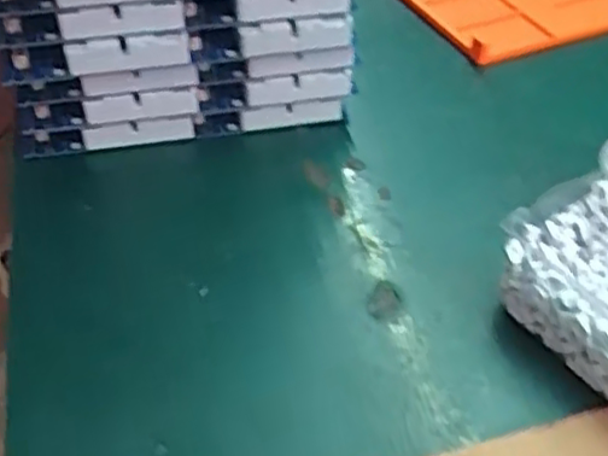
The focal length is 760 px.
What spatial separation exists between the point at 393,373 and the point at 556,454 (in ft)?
0.245

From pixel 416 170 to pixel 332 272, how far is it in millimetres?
92

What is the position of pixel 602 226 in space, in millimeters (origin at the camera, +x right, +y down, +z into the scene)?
(137, -1, 346)

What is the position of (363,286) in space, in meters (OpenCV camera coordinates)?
(0.029, 0.028, 0.366)

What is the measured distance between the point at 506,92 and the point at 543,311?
202mm

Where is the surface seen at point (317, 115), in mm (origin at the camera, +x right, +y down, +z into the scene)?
(8, -67, 452)

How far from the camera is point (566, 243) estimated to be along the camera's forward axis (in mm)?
340

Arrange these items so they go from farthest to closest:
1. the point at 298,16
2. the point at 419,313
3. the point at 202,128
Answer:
the point at 202,128 > the point at 298,16 > the point at 419,313

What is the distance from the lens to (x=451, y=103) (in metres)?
0.472

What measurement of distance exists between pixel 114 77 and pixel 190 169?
70 mm

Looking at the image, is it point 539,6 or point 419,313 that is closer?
point 419,313

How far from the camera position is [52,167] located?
0.436 metres

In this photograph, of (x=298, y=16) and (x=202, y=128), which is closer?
(x=298, y=16)

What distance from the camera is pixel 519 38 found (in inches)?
20.50

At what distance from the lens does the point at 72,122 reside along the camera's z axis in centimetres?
42.3

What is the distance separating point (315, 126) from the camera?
1.500 ft

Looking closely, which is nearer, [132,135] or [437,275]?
[437,275]

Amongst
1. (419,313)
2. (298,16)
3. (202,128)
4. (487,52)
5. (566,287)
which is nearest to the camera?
(566,287)

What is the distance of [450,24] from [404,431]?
31.6cm

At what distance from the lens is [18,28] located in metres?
0.391

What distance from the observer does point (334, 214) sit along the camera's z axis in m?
0.405

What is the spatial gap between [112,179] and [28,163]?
1.87 inches

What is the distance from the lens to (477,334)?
13.74 inches
